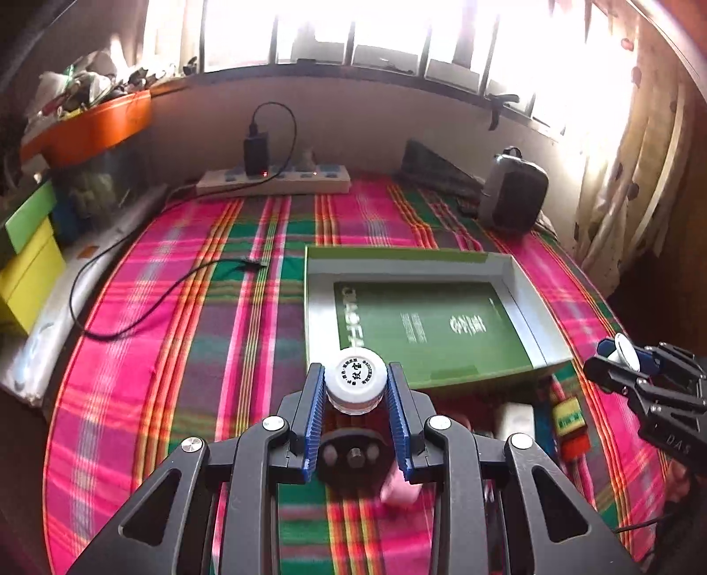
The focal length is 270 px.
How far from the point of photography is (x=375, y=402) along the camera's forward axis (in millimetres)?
110

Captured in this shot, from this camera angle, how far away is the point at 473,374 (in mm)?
211

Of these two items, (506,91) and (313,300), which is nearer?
(313,300)

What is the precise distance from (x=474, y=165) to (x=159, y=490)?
644mm

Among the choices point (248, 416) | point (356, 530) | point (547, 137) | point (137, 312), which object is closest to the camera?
point (356, 530)

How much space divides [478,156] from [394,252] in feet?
1.34

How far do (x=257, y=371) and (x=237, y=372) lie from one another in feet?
0.05

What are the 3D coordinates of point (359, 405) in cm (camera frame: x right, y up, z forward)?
(0.2, -4.3, 10.6)

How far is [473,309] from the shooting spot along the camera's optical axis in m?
0.26

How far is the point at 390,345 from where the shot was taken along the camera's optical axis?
22.3cm

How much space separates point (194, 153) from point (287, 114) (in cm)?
19.8

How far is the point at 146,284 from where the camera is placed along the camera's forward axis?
0.24 m

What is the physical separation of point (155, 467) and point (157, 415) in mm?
41

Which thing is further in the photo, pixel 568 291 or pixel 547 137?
pixel 547 137

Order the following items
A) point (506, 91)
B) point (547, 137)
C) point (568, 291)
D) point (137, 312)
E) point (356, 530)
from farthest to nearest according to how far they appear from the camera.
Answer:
point (547, 137) → point (506, 91) → point (568, 291) → point (137, 312) → point (356, 530)

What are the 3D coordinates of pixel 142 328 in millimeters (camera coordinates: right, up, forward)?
(-200, -26, 201)

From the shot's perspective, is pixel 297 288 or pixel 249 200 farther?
pixel 249 200

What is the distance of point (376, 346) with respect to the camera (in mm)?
221

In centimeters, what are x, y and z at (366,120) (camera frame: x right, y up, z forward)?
(2.4, 33.4, 42.4)

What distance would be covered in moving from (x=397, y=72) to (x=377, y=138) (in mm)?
147

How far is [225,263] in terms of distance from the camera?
271 millimetres

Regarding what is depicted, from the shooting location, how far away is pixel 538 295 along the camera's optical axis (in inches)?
9.55

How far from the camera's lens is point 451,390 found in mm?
175
